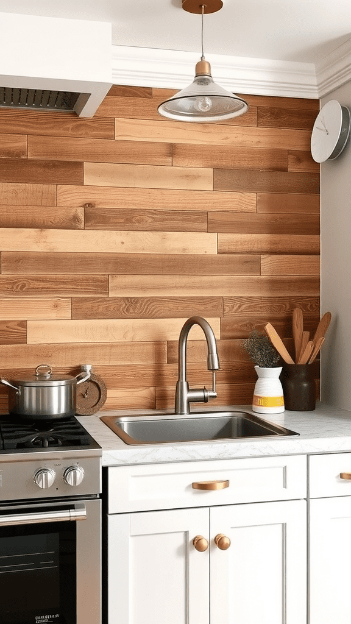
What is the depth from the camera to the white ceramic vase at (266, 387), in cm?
252.9
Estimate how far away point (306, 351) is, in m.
2.609
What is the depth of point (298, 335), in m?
2.699
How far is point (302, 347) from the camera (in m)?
2.660
